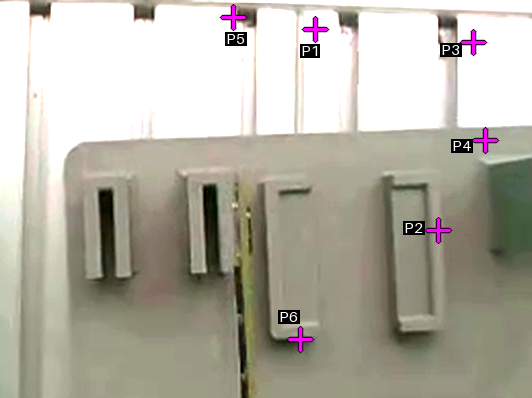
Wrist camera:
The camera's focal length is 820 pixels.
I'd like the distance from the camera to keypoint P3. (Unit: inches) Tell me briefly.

12.9 inches or so.

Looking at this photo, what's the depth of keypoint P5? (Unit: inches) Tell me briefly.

Depth: 12.4 inches.

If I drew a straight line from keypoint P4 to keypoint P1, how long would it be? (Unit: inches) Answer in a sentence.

My estimate is 3.1 inches.

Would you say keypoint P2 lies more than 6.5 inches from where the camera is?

yep

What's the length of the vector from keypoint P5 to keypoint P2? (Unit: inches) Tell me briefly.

Roughly 4.4 inches in a straight line.

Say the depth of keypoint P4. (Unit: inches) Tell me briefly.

12.6 inches.

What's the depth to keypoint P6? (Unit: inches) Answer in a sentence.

It's 12.1 inches away.

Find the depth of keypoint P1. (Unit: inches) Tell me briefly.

Looks like 12.6 inches.

